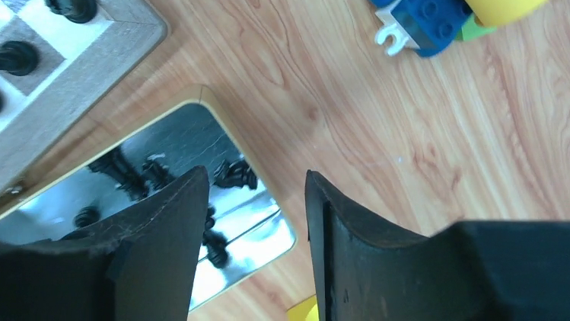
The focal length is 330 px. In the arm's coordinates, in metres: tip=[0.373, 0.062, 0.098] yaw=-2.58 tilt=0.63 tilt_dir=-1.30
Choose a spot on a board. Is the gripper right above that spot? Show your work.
Board: pixel (90, 50)
Going straight down, the gripper lands at: (237, 132)
Offset right in the picture ≈ -0.079 m
Offset up in the picture ≈ 0.056 m
Picture right, in the arm's axes = (cos(yaw), sin(yaw)) = (cos(-2.58), sin(-2.58)) = (-0.846, -0.533)
Picture up, in the arm's axes = (-sin(yaw), cos(yaw)) = (0.533, -0.846)
Move = offset right × picture right + offset up × picture up = -0.079 × (-0.846, -0.533) + 0.056 × (0.533, -0.846) = (0.097, -0.005) m
Goal = tip + move = (0.373, 0.062) + (0.097, -0.005) = (0.470, 0.057) m
Distance to move = √(0.097² + (-0.005)²) = 0.097 m
Lined up (within 0.02 m)? 0.097 ≥ 0.02, so no
